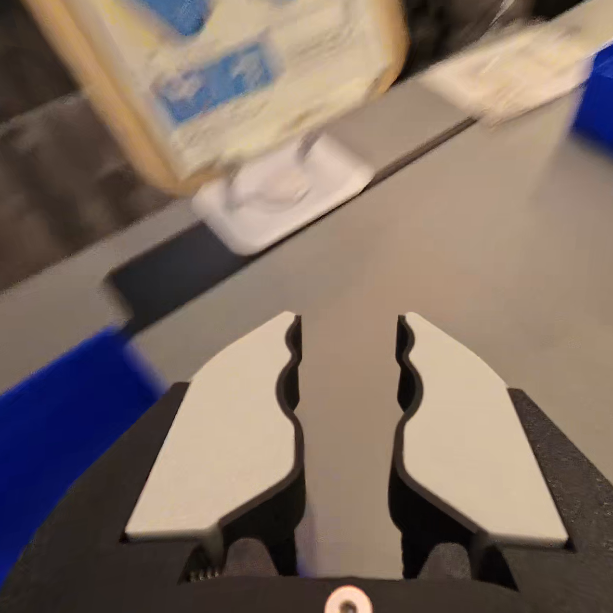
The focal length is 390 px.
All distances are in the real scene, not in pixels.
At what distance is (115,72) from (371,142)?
1.283 feet

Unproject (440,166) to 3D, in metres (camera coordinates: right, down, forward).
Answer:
(0.208, -0.208, 0.588)

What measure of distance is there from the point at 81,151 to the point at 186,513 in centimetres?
247.8

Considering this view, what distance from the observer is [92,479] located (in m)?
0.072

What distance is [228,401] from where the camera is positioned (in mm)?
89

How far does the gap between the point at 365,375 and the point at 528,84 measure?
636 mm

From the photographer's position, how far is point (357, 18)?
451mm

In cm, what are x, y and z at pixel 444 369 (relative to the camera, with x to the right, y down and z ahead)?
(3.6, 1.7, 9.5)

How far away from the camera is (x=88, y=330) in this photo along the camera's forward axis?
505 mm

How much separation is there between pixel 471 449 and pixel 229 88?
0.424m

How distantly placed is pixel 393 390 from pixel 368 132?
0.460 meters

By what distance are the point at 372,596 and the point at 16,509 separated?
0.467 meters

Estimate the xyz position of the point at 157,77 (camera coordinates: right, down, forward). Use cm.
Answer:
(-12.5, -19.7, 37.9)

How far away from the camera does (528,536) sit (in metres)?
0.055

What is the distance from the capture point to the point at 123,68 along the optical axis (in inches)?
14.45

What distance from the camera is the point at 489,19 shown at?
2392 mm

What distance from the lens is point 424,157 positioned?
0.606 m

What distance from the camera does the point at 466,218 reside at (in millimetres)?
518
